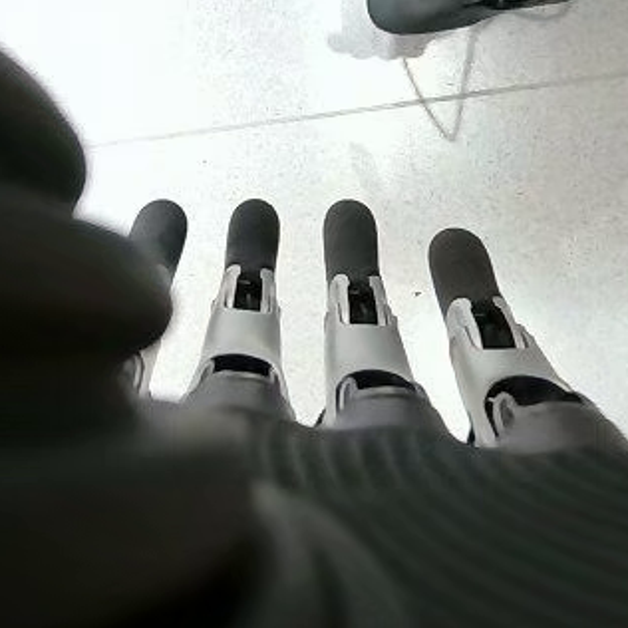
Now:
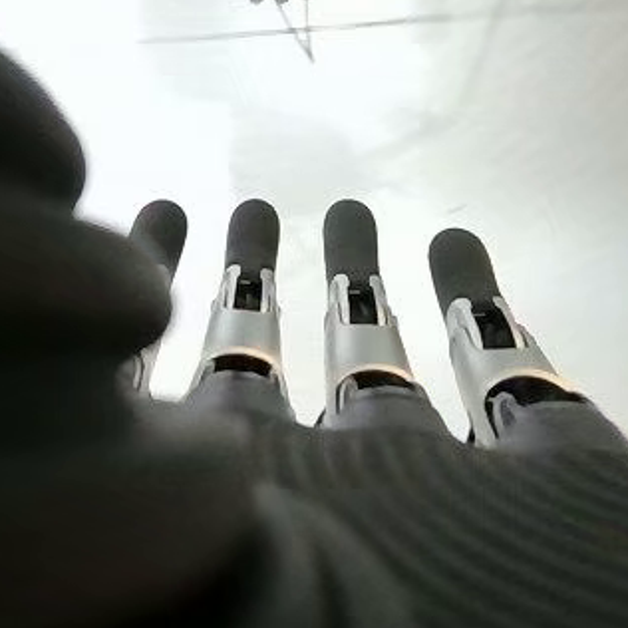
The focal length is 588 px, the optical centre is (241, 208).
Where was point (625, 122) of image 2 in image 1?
[551, 222]
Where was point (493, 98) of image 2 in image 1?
[417, 198]
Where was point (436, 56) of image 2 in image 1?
[358, 159]
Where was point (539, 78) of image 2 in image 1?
[459, 179]
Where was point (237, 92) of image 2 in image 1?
[182, 192]
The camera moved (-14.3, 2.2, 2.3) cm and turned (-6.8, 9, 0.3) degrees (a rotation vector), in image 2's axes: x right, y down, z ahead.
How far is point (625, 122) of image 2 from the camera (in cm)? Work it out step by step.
In image 1: (551, 222)
Lens distortion: small
With the camera's turn undone = (551, 222) rotated by (6.8, -9, -0.3) degrees = (442, 152)
Parallax in x = 442 - 625 = -183 px
Pixels from centre = 442 - 241 = 201 px
Depth = (focal length * move right - pixels from centre * move ahead) / parallax = (588 * (-14.3) - 201 * 2.3) / (-183) = (-8408.4 - 462.3) / (-183) = -8870.7 / (-183) = 48.5 cm
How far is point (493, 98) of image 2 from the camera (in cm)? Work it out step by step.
In image 1: (417, 198)
Lens distortion: small
With the camera's turn undone = (417, 198) rotated by (6.8, -9, -0.3) degrees = (321, 128)
Parallax in x = 321 - 493 = -172 px
Pixels from centre = 321 - 241 = 80 px
Depth = (focal length * move right - pixels from centre * move ahead) / parallax = (588 * (-14.3) - 80 * 2.3) / (-172) = (-8408.4 - 184) / (-172) = -8592.4 / (-172) = 50.0 cm
